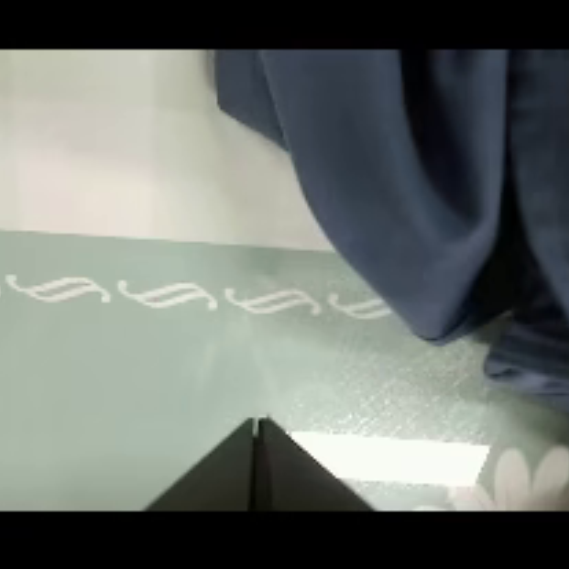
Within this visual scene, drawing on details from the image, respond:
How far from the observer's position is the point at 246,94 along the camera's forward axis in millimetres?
202

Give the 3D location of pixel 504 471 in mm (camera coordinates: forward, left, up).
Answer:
(273, -94, -80)

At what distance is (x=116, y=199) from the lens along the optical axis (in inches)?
8.58

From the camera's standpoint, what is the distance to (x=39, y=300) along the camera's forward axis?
22.7cm

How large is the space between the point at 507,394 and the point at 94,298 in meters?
0.167

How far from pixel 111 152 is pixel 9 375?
9.5 centimetres

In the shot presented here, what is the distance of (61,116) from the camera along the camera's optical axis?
205mm

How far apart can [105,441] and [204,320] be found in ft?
0.218

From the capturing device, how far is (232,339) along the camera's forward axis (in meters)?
0.239

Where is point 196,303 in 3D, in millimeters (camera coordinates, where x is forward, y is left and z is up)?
(233, 33, -7)

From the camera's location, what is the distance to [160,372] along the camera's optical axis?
0.791 feet

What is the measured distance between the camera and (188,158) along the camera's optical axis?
0.215 m

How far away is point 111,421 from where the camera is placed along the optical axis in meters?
0.246

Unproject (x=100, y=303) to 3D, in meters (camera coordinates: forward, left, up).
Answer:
(0.231, 0.068, -0.007)

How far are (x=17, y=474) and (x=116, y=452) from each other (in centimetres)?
4.2

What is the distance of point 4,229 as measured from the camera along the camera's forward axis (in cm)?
21.7

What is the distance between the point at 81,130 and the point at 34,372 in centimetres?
9.4
